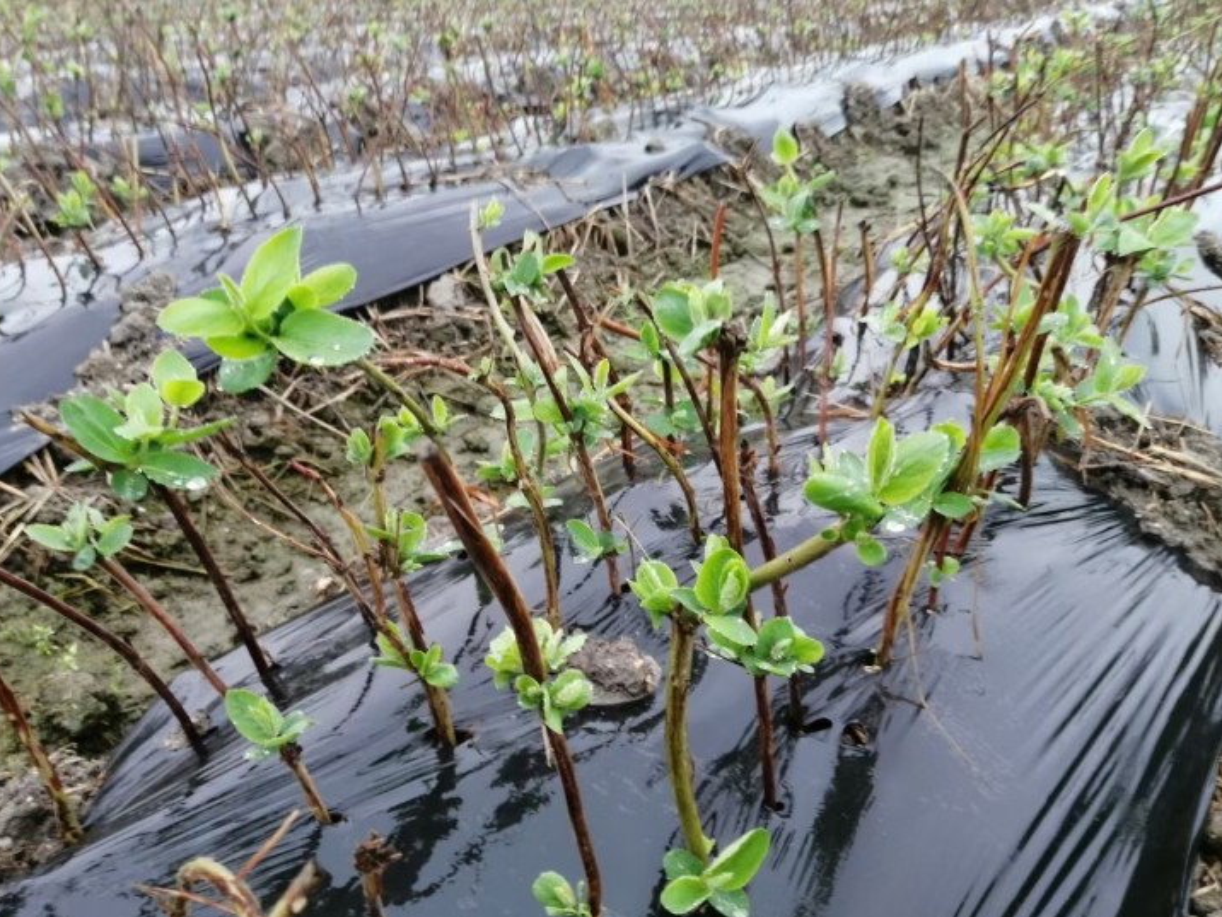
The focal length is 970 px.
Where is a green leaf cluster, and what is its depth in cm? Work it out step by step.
Location: (273, 316)
Edge pixels: (164, 330), (369, 328)
Size in the image = sqrt((369 - 164)**2 + (330 - 328)**2) = 205 px
Real size ~ 7.5 cm
Depth = focal length * real size / size in the image = 970 * 7.5 / 205 = 35.5 cm
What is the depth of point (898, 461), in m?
0.359
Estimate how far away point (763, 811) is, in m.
0.538
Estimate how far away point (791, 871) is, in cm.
50.7
